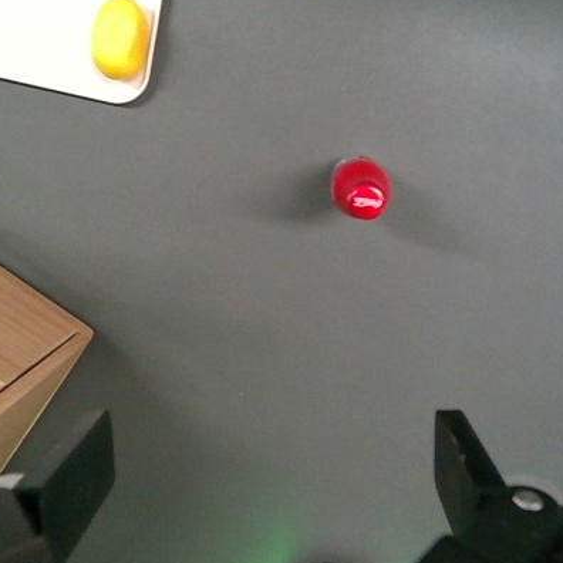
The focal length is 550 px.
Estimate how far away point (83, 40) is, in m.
0.58
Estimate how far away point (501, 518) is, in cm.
9.1
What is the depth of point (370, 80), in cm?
57.7
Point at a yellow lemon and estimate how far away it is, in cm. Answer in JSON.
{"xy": [120, 46], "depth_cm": 53.4}
